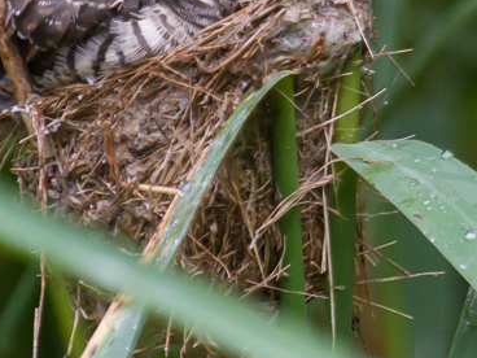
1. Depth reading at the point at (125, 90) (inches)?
21.1 in
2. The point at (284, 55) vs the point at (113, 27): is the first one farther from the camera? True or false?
false
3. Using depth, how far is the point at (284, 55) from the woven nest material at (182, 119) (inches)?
2.1 in
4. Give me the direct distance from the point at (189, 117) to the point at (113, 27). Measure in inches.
2.7 in
